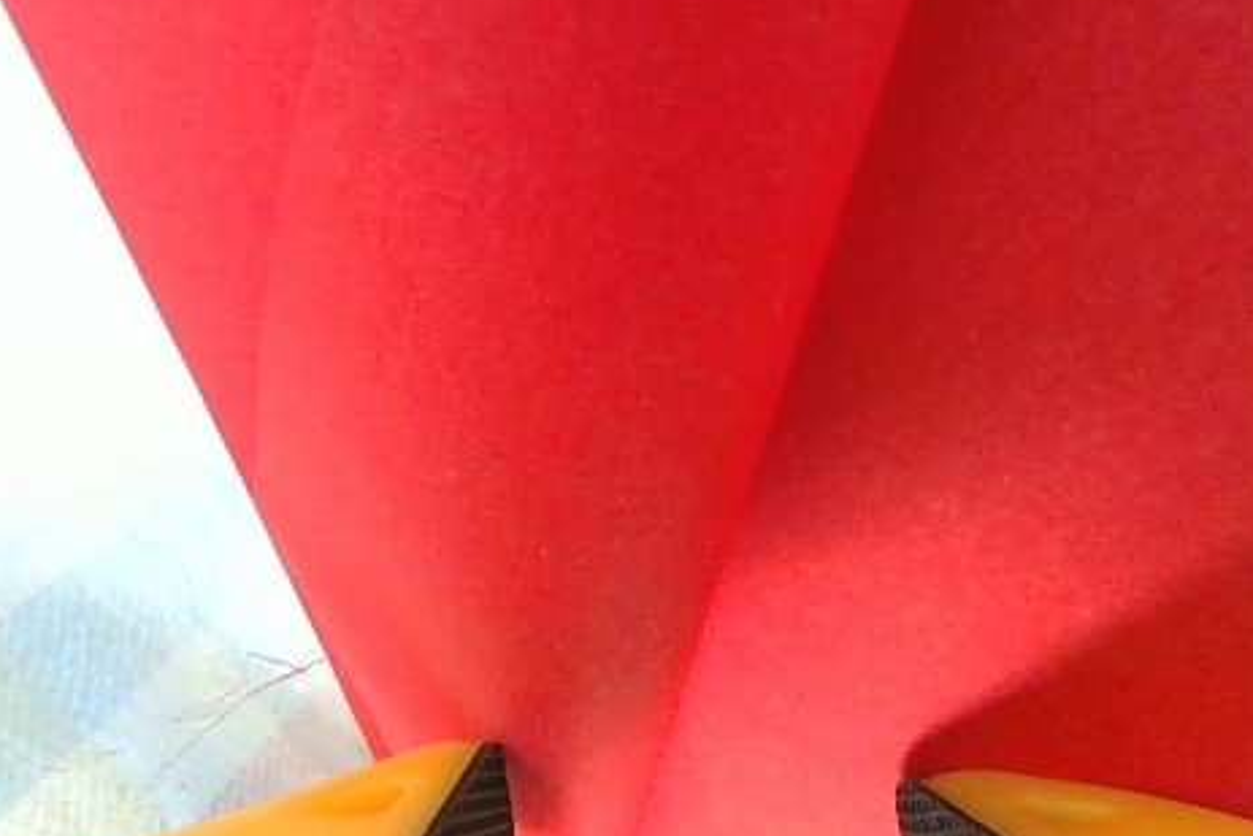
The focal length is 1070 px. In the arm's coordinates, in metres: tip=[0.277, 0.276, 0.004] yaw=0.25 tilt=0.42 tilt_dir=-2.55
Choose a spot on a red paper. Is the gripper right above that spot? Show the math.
Red paper: pixel (480, 77)
Going straight down, the gripper lands at: (727, 794)
Error right in the image ≈ -0.012 m
Error up in the image ≈ 0.063 m
Image right, in the arm's axes = (cos(yaw), sin(yaw)) = (cos(0.25), sin(0.25)) = (0.969, 0.247)
Image up, in the arm's axes = (-sin(yaw), cos(yaw)) = (-0.247, 0.969)
Move = error right × image right + error up × image up = -0.012 × (0.969, 0.247) + 0.063 × (-0.247, 0.969) = (-0.027, 0.058) m
Target = tip + move = (0.277, 0.276) + (-0.027, 0.058) = (0.250, 0.334) m
Length of the move = √((-0.027)² + 0.058²) = 0.064 m
Lined up (within 0.02 m)? 0.064 ≥ 0.02, so no
